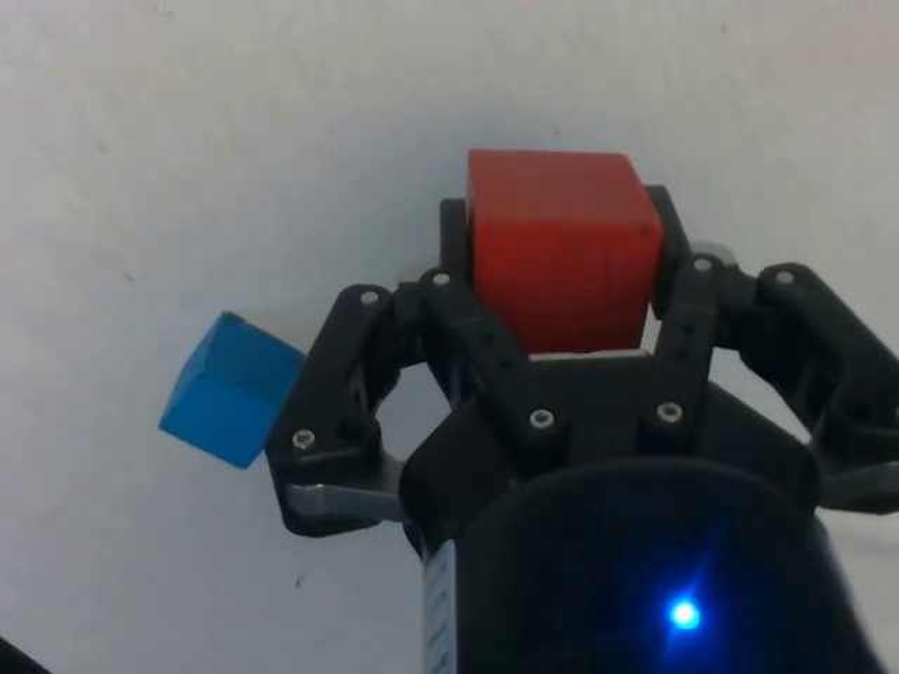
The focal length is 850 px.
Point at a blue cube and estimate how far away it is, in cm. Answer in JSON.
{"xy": [239, 375], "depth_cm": 41.7}
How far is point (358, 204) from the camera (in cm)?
40.6
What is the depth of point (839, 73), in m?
0.366
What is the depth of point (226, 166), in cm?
39.6
